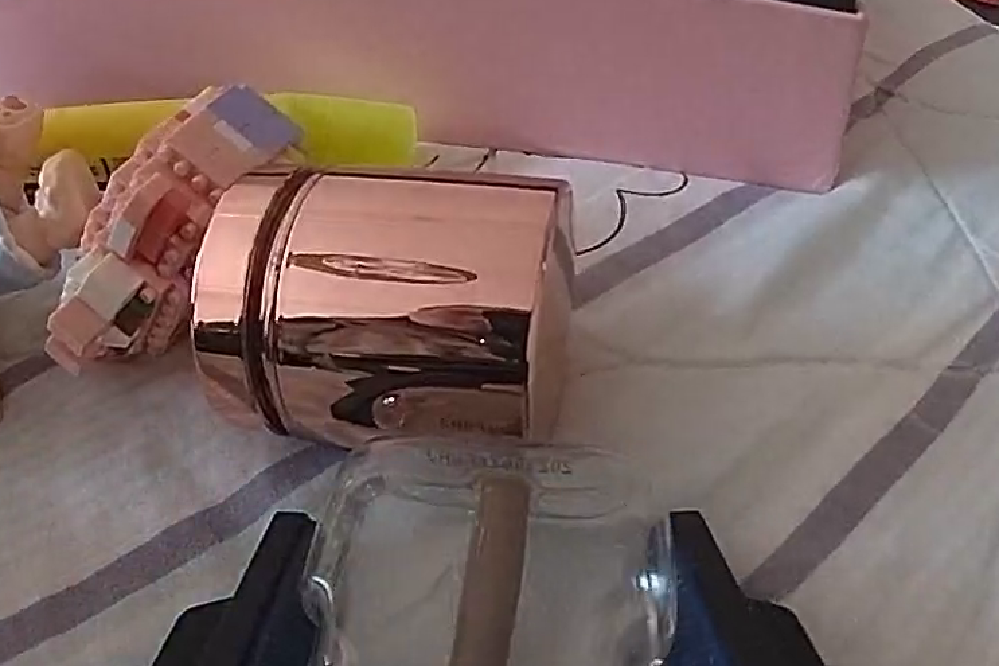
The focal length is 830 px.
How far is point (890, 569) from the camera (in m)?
0.11
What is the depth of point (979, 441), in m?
0.13
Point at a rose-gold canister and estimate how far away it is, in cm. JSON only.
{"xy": [358, 308], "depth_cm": 11.2}
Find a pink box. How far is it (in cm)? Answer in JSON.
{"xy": [709, 84], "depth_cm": 17.4}
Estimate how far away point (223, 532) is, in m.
0.13
